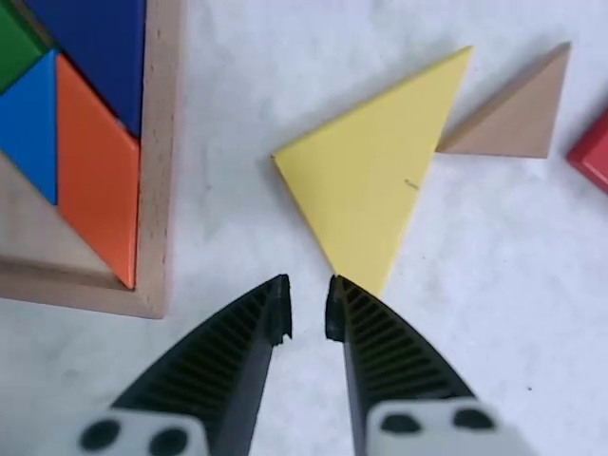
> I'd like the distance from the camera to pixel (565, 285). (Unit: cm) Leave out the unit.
14.9
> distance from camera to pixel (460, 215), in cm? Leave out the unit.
14.4
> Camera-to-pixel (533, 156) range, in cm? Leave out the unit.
13.1
